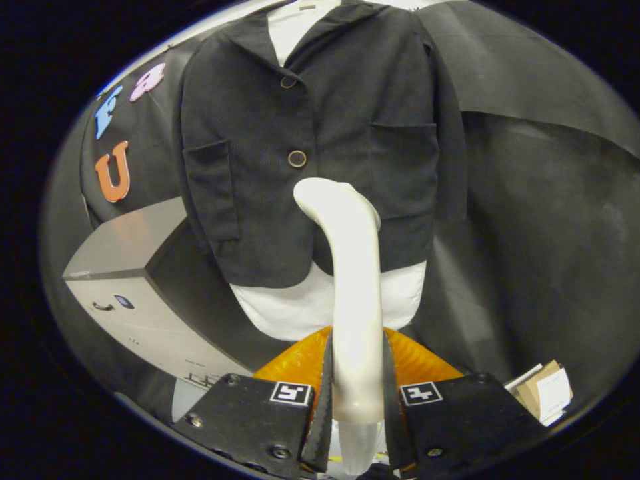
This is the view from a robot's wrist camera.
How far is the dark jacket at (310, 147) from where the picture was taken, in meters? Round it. About 0.24 meters.
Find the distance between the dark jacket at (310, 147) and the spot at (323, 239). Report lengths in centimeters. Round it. About 14 centimeters.
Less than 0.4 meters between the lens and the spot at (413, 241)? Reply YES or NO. YES.
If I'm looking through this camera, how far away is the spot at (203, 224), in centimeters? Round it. About 29 centimeters.
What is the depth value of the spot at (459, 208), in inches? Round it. About 12 inches.
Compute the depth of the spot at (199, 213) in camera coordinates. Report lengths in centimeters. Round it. About 28 centimeters.
